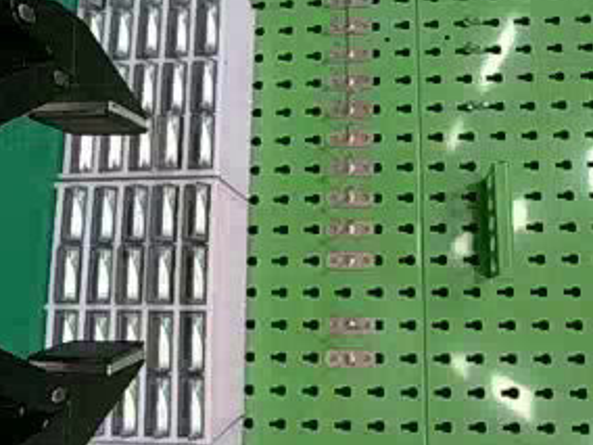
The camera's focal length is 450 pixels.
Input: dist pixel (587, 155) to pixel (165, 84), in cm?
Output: 63.9 centimeters
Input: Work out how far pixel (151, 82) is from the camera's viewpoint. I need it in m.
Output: 0.638 meters
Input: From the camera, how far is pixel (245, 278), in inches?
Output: 28.2 inches
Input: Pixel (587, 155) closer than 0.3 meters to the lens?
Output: No
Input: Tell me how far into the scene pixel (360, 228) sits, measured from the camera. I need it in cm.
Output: 70.9 centimeters
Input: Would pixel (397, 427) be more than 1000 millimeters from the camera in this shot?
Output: No
